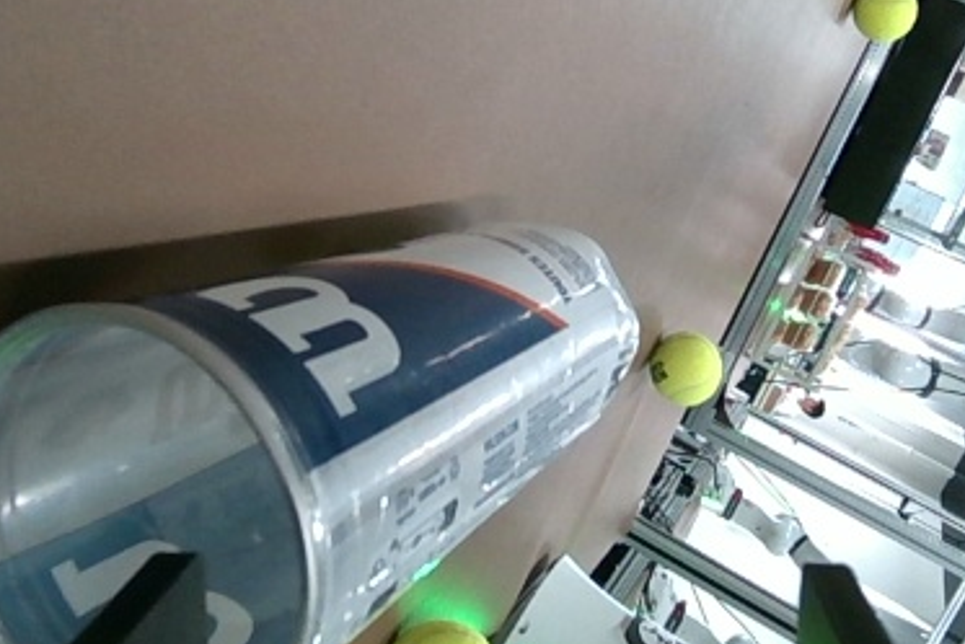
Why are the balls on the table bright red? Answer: They aren't red; the balls on the table are yellow-green.
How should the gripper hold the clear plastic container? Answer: Grip it gently around its sides so the thin plastic doesn't get crushed.
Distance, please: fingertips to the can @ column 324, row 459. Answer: Approx. 4.0 centimetres
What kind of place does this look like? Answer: A robotics lab or workshop
